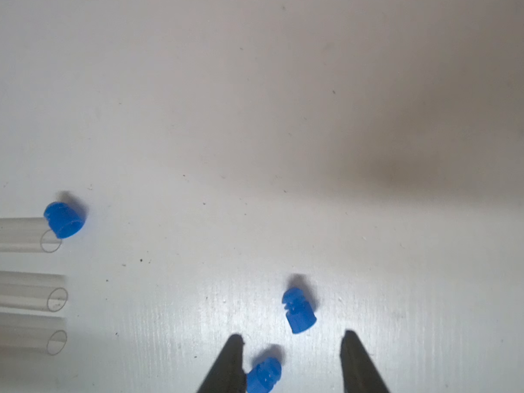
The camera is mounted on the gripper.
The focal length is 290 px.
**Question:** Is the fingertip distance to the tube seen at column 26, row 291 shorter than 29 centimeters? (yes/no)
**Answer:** yes

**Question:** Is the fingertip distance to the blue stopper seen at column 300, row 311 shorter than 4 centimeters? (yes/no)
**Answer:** no

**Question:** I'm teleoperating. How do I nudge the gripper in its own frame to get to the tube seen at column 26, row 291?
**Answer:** left by 19.0 centimeters, down by 7.0 centimeters, forward by 9.2 centimeters

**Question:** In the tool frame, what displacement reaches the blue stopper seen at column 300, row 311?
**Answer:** right by 0.7 centimeters, down by 4.6 centimeters, forward by 5.6 centimeters

